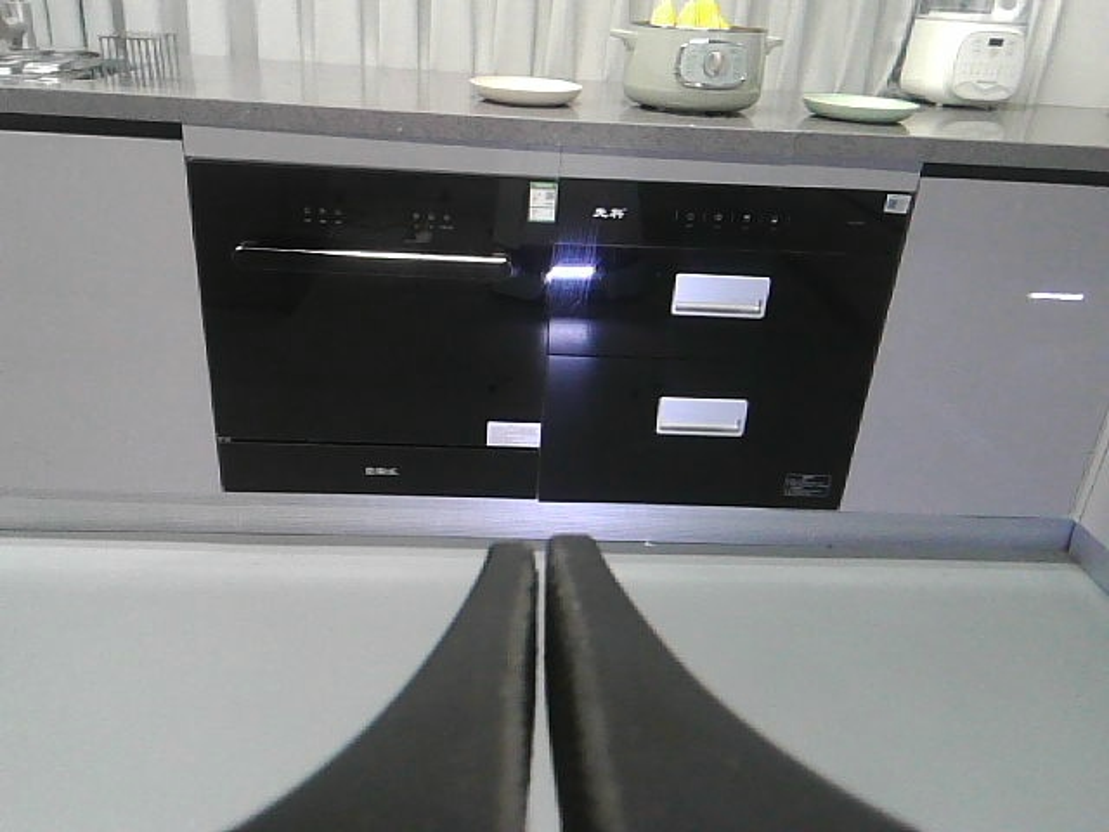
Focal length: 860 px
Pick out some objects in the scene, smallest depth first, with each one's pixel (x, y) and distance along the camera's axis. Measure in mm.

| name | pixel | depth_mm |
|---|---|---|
| silver rice cooker | [667, 68] | 1408 |
| white plate | [834, 106] | 1464 |
| black built-in oven | [373, 331] | 1470 |
| white plate | [525, 85] | 1545 |

